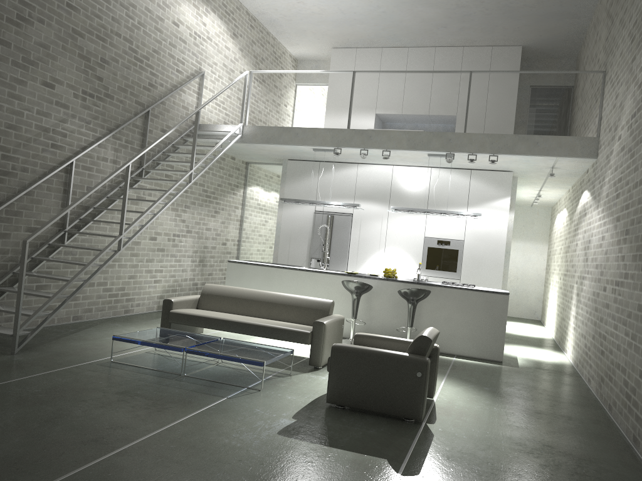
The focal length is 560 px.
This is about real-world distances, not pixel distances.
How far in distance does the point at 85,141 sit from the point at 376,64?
7380mm

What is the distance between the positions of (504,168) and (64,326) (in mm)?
7199

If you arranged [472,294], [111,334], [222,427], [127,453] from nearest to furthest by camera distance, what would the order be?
[127,453]
[222,427]
[111,334]
[472,294]

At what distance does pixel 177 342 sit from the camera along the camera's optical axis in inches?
218

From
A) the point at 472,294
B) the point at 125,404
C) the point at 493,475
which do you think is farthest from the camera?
the point at 472,294

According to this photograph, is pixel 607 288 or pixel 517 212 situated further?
pixel 517 212

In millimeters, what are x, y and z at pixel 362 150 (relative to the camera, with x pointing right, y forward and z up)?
(686, 9153, 1481)

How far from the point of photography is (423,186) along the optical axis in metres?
10.1

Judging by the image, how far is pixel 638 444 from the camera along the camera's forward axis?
14.4 ft

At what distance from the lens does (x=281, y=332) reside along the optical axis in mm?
6219

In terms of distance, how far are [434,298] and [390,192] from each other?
9.22 ft

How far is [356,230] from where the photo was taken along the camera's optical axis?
1044cm

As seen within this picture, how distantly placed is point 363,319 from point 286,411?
3994 millimetres

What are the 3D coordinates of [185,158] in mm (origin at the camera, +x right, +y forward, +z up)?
(-2351, 9631, 1428)

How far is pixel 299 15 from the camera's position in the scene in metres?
11.3

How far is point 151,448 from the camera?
3472 mm

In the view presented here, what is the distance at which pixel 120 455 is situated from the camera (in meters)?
3.31

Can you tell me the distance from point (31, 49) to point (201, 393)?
4.49 metres

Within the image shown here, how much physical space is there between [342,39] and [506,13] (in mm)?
3642

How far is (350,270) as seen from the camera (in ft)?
34.3

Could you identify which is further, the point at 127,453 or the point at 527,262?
the point at 527,262

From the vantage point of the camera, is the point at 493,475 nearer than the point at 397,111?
Yes

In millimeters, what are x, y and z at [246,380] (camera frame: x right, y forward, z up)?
(-723, 5363, -1352)
